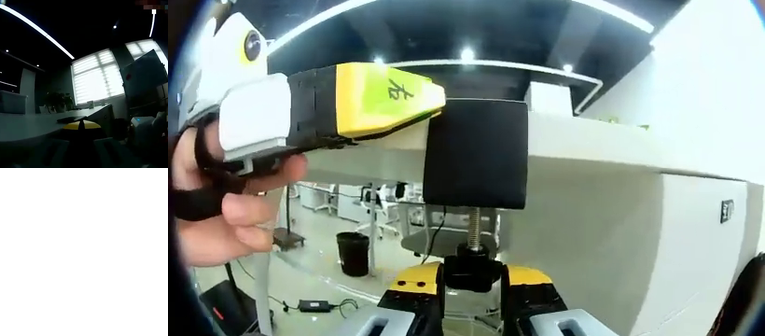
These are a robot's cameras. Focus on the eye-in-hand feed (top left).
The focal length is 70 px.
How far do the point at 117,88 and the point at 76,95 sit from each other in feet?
4.32

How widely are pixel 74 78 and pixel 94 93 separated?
38.18 inches

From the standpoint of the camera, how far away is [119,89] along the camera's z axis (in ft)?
6.45

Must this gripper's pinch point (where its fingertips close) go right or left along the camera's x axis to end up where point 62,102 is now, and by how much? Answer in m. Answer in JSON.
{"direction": "left", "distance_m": 0.262}

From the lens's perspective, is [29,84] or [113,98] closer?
[113,98]

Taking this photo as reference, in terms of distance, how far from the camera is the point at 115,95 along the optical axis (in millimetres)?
1958

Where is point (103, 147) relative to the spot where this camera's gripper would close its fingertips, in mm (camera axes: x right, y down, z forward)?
(23, 0, -80)

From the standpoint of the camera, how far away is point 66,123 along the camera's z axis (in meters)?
0.12

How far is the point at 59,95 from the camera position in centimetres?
89.5

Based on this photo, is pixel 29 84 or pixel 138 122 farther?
pixel 29 84

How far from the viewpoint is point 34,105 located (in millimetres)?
2446

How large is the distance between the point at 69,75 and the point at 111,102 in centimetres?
171.5

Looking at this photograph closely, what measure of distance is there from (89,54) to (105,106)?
2.55m

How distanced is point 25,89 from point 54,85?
1258 millimetres

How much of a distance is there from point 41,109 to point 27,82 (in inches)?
72.63

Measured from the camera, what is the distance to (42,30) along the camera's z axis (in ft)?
3.88

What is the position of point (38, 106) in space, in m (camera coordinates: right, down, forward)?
(-1.788, 0.881, 2.410)

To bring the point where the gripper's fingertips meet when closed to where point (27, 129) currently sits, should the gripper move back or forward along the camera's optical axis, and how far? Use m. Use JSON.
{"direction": "back", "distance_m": 0.057}

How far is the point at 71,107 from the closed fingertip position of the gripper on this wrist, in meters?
0.90

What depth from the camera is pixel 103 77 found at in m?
2.25

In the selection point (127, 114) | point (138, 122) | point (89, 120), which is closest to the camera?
point (138, 122)

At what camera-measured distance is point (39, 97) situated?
8.268ft

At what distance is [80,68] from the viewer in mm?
2675

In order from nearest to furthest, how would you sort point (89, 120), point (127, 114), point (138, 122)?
point (138, 122) < point (89, 120) < point (127, 114)

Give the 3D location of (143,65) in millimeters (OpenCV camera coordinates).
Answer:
(962, -301, 885)

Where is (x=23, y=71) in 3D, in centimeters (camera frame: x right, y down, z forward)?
(-243.2, -53.1, 220.3)

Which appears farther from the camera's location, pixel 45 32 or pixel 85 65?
pixel 85 65
